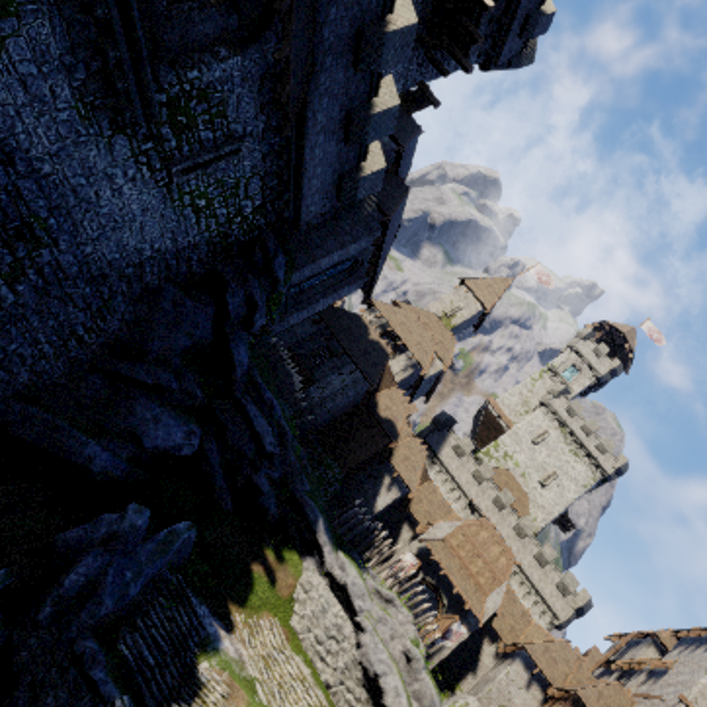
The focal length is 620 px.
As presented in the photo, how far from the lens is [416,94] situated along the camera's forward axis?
1324 inches

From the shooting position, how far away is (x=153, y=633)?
20.2 meters

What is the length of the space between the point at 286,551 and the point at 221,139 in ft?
63.5

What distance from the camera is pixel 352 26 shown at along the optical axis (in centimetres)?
1707

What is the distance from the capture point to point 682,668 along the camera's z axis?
114 ft

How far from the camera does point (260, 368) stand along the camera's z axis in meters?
28.2

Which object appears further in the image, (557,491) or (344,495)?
(557,491)

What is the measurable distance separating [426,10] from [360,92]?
10846 mm

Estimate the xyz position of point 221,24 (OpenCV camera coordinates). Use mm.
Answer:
(-3146, -8095, 15760)

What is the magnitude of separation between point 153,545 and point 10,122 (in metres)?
13.4

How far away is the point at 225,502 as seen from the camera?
27785 mm

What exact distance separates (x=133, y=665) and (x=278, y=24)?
17962 millimetres

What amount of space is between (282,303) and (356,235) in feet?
15.3

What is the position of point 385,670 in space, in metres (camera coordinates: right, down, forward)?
(1.60, 14.39, 28.64)

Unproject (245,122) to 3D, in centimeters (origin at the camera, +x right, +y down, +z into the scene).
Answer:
(-302, -668, 1845)

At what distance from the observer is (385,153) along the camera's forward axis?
96.9 ft

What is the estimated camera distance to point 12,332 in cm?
1943

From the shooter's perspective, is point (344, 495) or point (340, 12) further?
point (344, 495)

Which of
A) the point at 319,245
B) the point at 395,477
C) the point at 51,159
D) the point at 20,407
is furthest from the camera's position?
the point at 395,477

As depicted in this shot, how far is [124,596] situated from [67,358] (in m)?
7.84

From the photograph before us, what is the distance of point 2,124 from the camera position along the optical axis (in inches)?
571

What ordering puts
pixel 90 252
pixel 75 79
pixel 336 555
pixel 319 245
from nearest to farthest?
1. pixel 75 79
2. pixel 90 252
3. pixel 319 245
4. pixel 336 555
